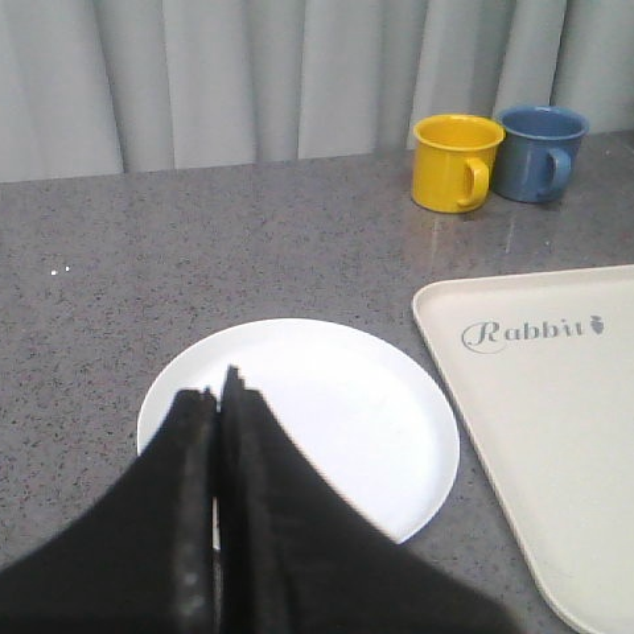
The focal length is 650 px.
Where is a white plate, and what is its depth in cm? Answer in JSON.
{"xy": [359, 408], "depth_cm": 41.5}
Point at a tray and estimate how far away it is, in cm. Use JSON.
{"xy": [539, 350], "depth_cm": 43.9}
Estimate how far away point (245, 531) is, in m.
0.080
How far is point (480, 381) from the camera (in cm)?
42.3
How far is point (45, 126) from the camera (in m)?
0.674
